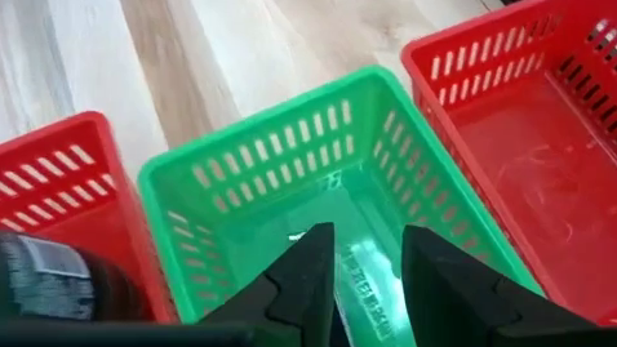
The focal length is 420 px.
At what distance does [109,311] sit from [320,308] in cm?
11.4

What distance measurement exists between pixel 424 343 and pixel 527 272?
0.077m

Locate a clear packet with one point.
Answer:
(359,288)

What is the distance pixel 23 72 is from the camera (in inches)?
10.30

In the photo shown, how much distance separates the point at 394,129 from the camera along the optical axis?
0.182 meters

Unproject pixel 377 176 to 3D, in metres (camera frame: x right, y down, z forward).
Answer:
(0.036, 0.001, 0.215)

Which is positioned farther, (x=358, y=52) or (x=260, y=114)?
(x=358, y=52)

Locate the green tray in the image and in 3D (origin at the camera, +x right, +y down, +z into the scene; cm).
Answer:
[301, 178], at (-0.3, 0.3, 21.2)

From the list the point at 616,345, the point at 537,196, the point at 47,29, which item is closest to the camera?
the point at 616,345

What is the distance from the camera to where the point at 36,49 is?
268 mm

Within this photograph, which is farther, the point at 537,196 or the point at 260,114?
the point at 537,196

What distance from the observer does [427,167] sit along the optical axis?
0.169 meters

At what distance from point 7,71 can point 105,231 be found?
133 mm

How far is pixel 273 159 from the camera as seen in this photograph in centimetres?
19.2

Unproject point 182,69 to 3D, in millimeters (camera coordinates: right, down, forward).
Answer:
(-76, -63, 255)

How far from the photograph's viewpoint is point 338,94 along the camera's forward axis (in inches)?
7.05

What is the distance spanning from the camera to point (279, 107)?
6.85 inches

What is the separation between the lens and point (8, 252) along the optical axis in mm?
120

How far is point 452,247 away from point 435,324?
0.056 ft
